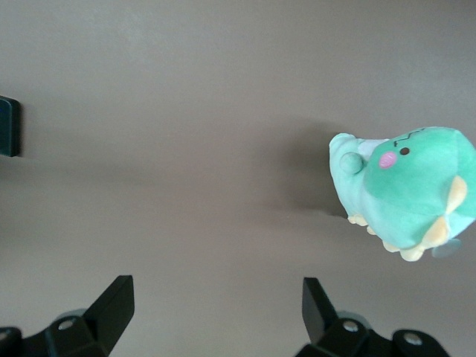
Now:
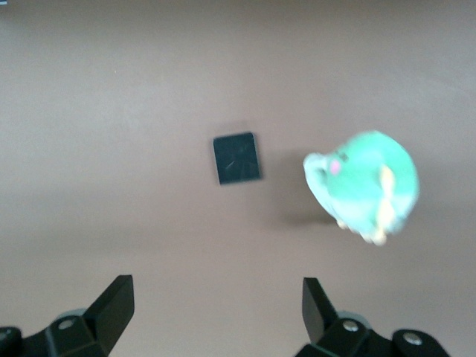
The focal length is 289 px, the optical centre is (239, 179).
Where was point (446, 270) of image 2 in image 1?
[438, 290]
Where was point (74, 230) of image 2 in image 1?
[32, 154]
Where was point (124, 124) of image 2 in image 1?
[120, 34]
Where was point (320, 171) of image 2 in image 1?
[357, 159]
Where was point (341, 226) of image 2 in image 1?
[349, 222]
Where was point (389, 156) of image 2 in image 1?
[466, 165]
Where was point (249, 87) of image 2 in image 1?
[292, 29]
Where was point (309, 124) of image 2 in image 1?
[349, 96]
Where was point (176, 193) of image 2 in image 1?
[169, 138]
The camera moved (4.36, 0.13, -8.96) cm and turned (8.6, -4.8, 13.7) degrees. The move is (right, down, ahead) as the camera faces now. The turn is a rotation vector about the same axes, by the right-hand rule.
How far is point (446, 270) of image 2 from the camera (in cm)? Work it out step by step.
Same point in image 1: (438, 290)
Lens distortion: small
Without the rotation = (438, 290) rotated by (-8.6, 4.8, -13.7) degrees = (520, 291)
Shift in x = 520 − 446 = 74 px
Pixels from centre = 520 − 239 = 281 px
Depth = (focal length × move right − pixels from centre × move ahead) / shift = (289 × 4.36 − 281 × (-8.96)) / 74 = (1260.04 − (-2517.76)) / 74 = 3777.8 / 74 = 51.1 cm
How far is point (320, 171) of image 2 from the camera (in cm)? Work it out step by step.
Same point in image 1: (357, 159)
Lens distortion: small
Without the rotation = (357, 159) rotated by (-8.6, 4.8, -13.7) degrees = (382, 171)
Shift in x = 382 − 320 = 62 px
Pixels from centre = 382 − 239 = 143 px
Depth = (focal length × move right − pixels from centre × move ahead) / shift = (289 × 4.36 − 143 × (-8.96)) / 62 = (1260.04 − (-1281.28)) / 62 = 2541.32 / 62 = 41.0 cm
